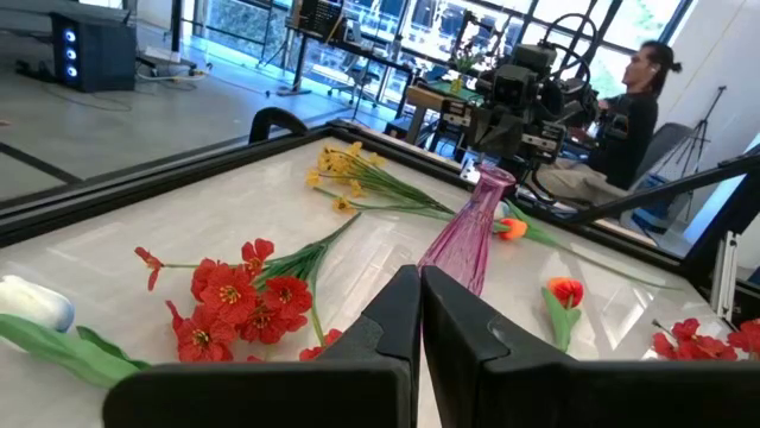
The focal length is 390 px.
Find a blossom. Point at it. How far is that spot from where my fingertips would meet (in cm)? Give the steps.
Where the fingertips would meet: pixel (419, 285), depth ~ 11.0 cm
Blossom: pixel (286, 297), depth ~ 28.1 cm
Ahead = object depth - fingertip depth = 28.1 - 11.0 = 17.1 cm
Right of the fingertips ~ -8.1 cm
Down from the fingertips ~ 3.9 cm
Distance = sqrt(ahead**2 + right**2 + down**2) = sqrt(17.1**2 + (-8.1)**2 + 3.9**2) = 19.3 cm
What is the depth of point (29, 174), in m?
1.612
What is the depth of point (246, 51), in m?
4.460
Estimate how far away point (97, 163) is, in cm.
185.4
